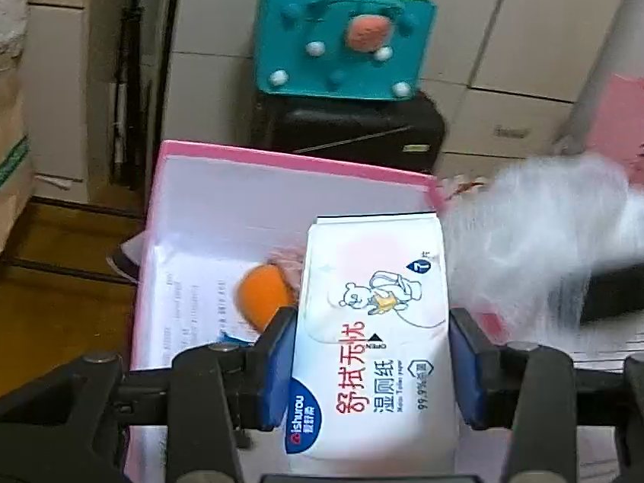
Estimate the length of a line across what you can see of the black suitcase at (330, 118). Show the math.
Actual span ≈ 36.4 cm
Edges: (254, 108), (444, 135)
Apparent span = √((444 − 254)² + (135 − 108)²) = 192 px
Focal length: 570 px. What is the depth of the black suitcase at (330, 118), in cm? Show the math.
Depth = focal length × actual span / apparent span = 570 × 36.4 / 192 = 108.1 cm
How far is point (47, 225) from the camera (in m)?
1.253
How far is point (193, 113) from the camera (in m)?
1.147
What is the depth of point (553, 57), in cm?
132.5
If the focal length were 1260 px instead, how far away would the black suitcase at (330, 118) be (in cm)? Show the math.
Depth = focal length × actual span / apparent span = 1260 × 36.4 / 192 = 238.9 cm
